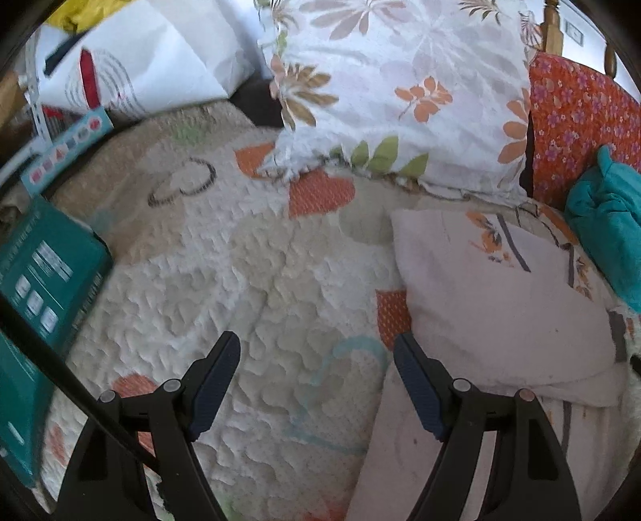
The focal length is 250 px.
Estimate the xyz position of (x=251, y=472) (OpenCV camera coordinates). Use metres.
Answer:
(-0.045, 0.139, 0.119)

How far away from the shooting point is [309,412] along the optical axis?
5.99 inches

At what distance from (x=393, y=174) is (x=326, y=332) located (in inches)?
8.76

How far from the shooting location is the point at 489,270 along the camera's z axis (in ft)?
0.727

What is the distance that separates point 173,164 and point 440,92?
40.5cm

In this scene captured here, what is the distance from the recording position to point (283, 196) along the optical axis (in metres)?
0.280

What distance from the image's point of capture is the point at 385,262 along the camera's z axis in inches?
9.20

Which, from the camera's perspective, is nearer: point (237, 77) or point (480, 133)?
point (480, 133)

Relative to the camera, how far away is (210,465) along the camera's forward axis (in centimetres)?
11.7

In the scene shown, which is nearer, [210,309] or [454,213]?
[210,309]

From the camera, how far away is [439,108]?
232 millimetres

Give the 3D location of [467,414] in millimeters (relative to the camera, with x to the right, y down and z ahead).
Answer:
(45, 44, 54)

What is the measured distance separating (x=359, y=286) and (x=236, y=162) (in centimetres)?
25.3

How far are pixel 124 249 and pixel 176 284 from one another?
0.322ft

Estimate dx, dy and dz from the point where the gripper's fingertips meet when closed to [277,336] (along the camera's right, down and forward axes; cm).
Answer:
(-3.2, 2.0, 5.7)

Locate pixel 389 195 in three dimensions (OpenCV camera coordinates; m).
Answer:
(0.088, -0.089, 0.286)

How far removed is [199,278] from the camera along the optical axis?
21.1cm

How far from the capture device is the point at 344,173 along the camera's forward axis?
306mm

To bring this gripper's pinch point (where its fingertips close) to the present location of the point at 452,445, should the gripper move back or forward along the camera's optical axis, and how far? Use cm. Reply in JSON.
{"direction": "back", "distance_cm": 8.6}

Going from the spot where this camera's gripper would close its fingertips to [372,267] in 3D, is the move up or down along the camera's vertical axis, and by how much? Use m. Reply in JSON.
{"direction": "up", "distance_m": 0.035}

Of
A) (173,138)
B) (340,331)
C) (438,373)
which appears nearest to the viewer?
(438,373)

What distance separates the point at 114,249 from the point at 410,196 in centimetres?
37.1

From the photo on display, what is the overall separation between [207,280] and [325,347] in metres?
0.122

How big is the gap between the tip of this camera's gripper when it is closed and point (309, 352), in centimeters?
6.0

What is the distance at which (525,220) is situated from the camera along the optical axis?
268 millimetres

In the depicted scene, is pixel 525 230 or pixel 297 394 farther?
pixel 525 230

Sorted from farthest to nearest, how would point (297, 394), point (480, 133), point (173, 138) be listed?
point (173, 138), point (480, 133), point (297, 394)
